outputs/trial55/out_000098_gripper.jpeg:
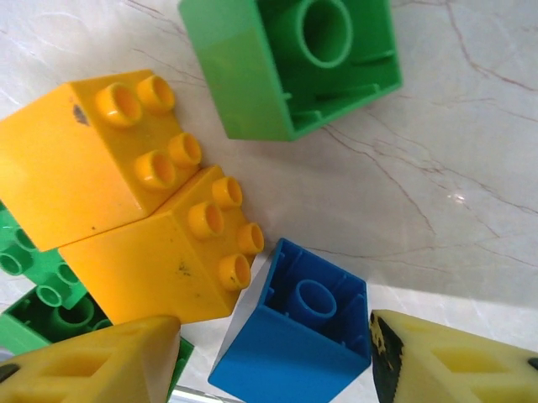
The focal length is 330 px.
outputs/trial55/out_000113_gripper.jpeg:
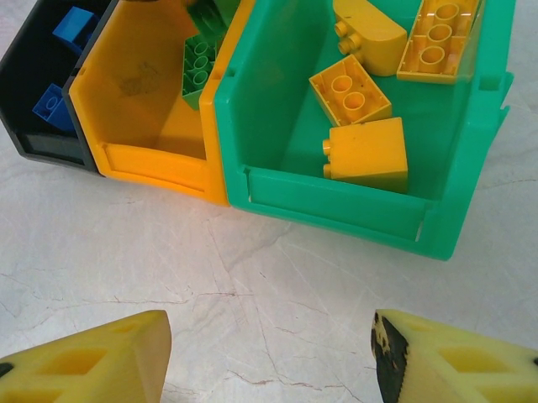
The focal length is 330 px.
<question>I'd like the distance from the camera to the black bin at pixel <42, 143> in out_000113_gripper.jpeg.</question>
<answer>Around 290 millimetres</answer>
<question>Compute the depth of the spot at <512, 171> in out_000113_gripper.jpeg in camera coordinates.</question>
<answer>Around 176 millimetres</answer>
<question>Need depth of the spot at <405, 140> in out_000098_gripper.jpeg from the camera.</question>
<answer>Around 85 millimetres</answer>
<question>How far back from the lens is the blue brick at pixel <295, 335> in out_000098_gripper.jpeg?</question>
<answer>Around 81 millimetres</answer>
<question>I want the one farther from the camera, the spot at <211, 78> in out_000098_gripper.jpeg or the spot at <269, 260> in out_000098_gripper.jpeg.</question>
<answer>The spot at <269, 260> in out_000098_gripper.jpeg</answer>
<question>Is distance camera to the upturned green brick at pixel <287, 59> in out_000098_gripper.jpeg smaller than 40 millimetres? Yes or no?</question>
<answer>No</answer>
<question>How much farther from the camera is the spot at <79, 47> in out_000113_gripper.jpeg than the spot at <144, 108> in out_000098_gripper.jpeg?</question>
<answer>200 millimetres</answer>
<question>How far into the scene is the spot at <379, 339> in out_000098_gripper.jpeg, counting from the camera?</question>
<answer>Around 82 millimetres</answer>
